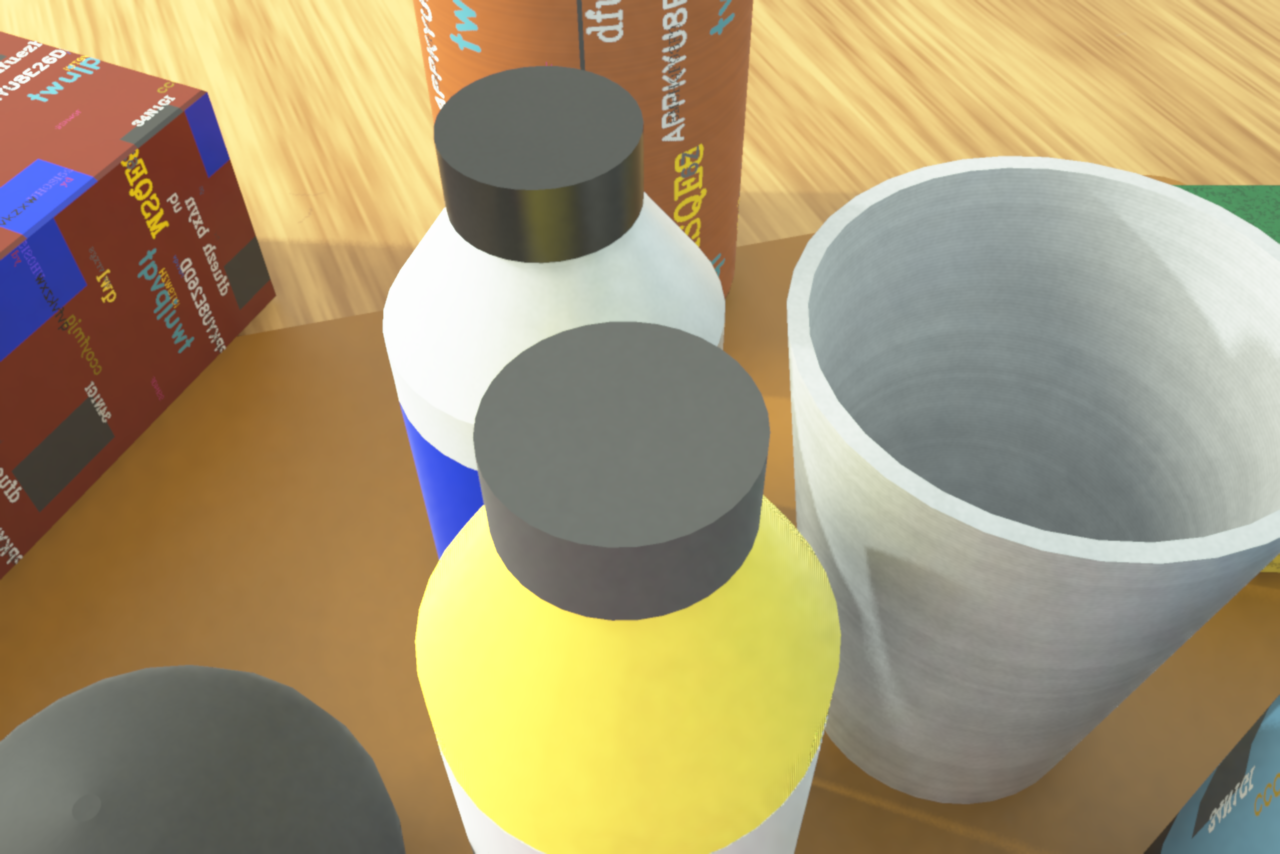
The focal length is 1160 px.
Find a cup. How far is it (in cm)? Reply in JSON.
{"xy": [1038, 415], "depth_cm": 21.7}
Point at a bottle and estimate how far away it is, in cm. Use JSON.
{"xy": [627, 611], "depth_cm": 11.6}
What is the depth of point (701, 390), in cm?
12.0
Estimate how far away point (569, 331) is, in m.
0.13
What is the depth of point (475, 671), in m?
0.13
